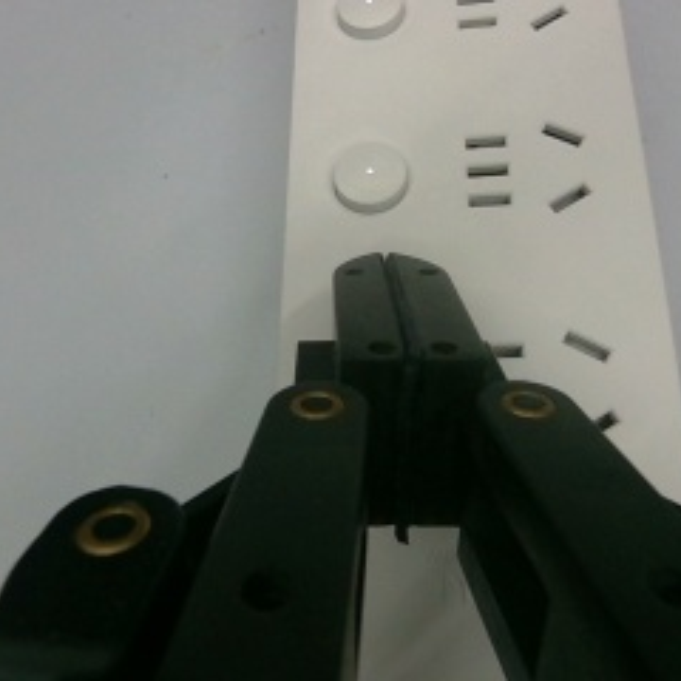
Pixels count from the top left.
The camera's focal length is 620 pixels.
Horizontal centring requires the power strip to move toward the left.
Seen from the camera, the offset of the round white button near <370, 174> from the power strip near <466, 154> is 1.9 cm to the left, 0.4 cm down and 0.1 cm forward.
